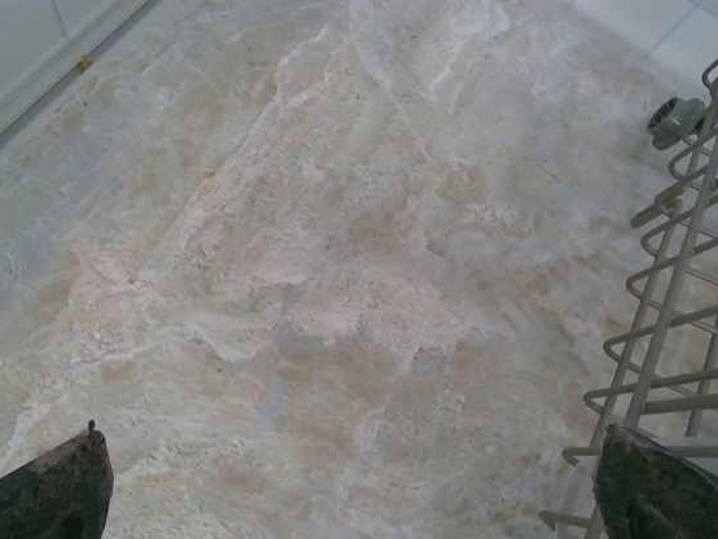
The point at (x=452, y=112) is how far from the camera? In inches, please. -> 12.9 inches
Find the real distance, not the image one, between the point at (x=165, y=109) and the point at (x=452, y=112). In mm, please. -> 175 millimeters
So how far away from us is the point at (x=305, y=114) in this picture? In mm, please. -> 301 millimeters
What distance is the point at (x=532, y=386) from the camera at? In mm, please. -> 274 millimeters
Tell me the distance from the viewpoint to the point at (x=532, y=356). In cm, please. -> 28.0 centimeters
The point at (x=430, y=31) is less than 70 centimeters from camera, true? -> yes
